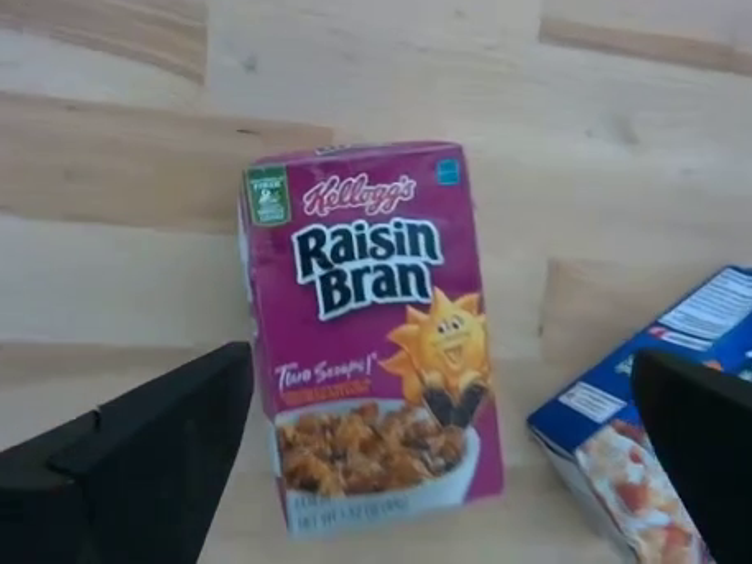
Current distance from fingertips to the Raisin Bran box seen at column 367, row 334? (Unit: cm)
6.3 cm
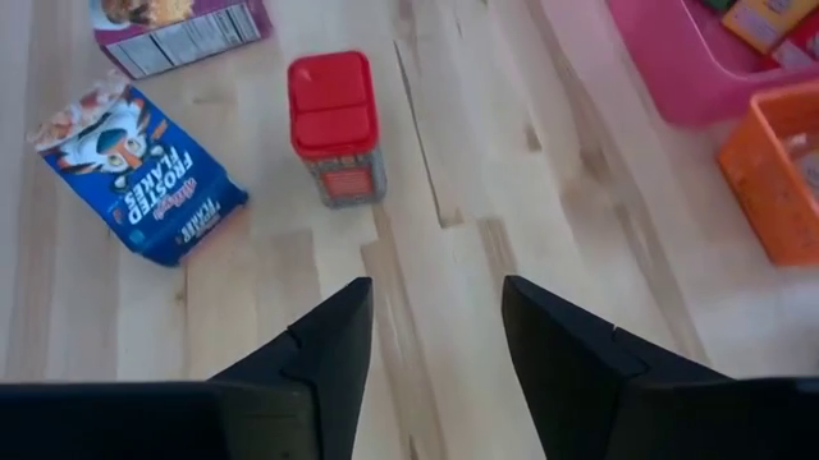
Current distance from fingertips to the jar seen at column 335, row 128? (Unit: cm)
14.3 cm
